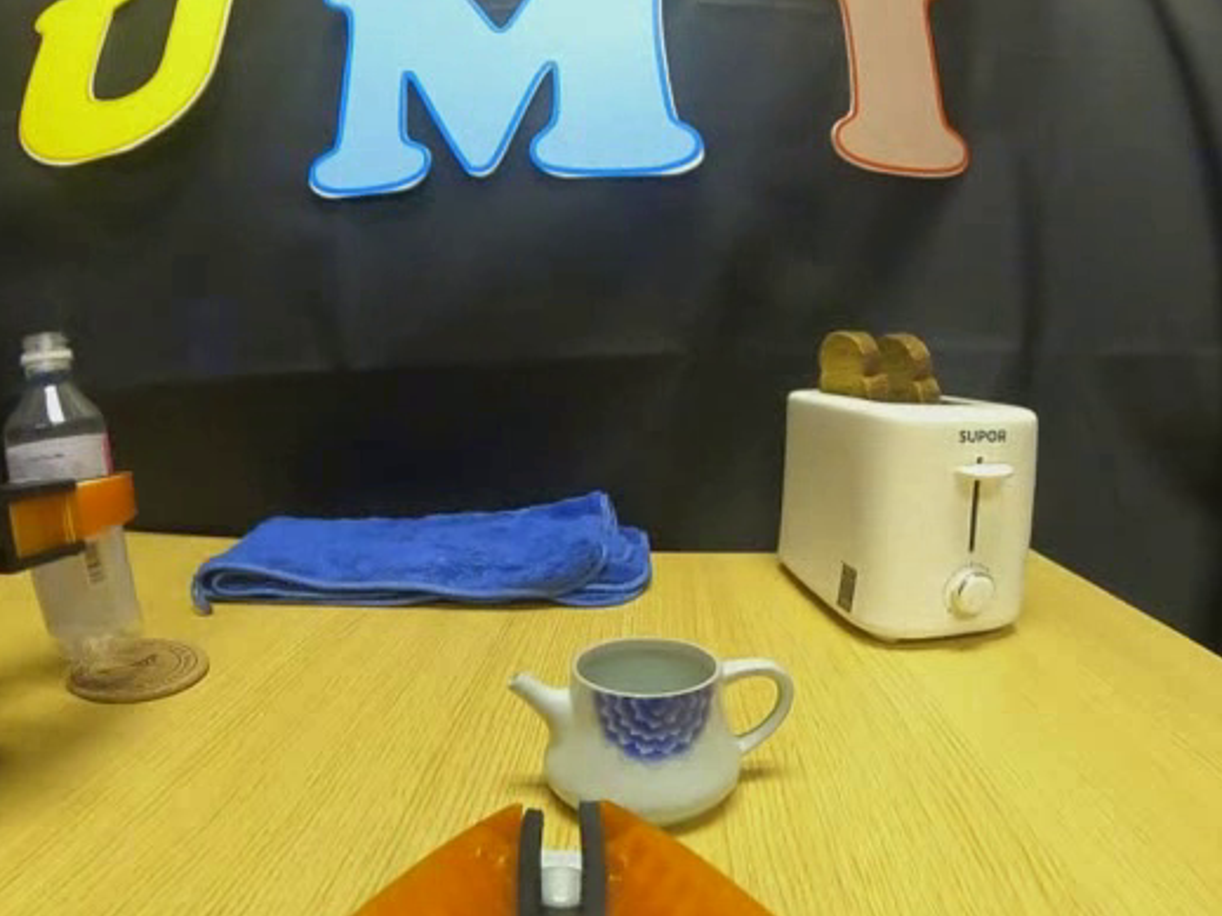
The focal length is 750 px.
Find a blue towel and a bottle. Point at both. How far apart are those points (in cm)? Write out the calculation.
Blue towel: pixel (542, 554), depth ≈ 57.6 cm
Bottle: pixel (50, 429), depth ≈ 32.6 cm
Offset across the image ≈ 26.9 cm
Depth offset = 57.6 - 32.6 = 25.0 cm
Total distance = √(offset across the image² + depth offset²) = √(26.9² + 25.0²) = 36.7 cm
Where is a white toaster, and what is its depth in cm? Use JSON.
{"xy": [910, 472], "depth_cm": 41.4}
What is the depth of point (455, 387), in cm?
65.6
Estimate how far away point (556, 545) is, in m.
0.585
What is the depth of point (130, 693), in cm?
36.9
